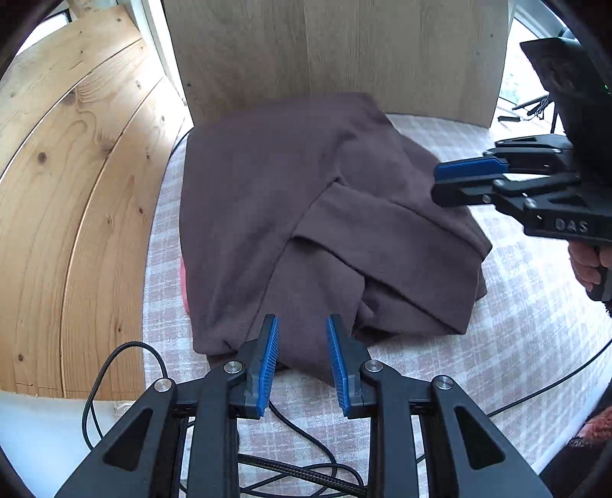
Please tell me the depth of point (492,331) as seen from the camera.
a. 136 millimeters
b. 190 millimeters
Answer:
b
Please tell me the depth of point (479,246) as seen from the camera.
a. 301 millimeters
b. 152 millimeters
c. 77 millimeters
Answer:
b
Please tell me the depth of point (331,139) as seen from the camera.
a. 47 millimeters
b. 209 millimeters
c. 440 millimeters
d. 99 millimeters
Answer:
b
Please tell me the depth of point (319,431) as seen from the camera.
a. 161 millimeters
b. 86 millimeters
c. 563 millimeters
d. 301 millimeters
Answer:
a
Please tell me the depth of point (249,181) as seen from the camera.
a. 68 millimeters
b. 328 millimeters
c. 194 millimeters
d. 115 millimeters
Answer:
c
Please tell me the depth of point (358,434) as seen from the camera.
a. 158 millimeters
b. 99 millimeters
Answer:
a
